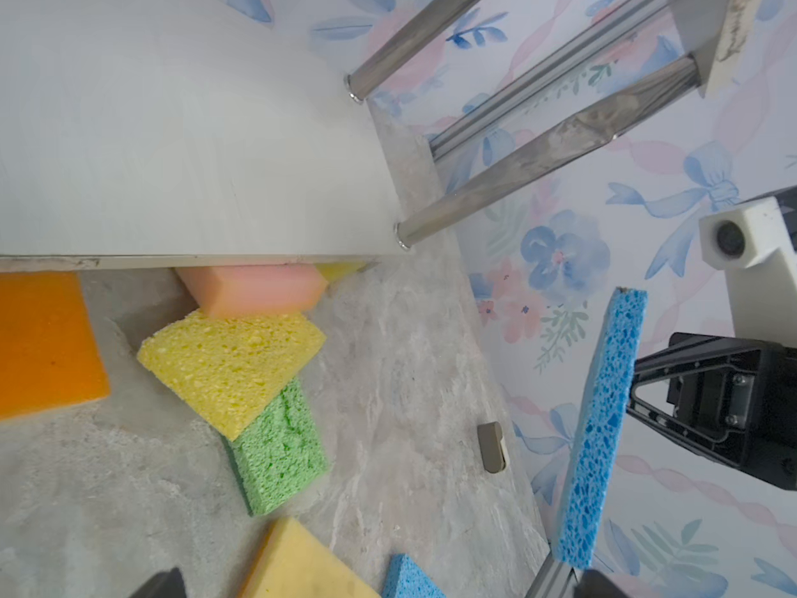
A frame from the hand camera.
in the photo, which way should the gripper shift sideways to get out of the way of the tan-yellow sponge @ (228, 362)?
=> Right
Which way in the frame, right or left, does the blue sponge @ (607, 389) need to be nudged to align with the gripper?
=> Left
Which lateral direction decreases the gripper's distance from the pink sponge @ (232, 290)?
=> Left
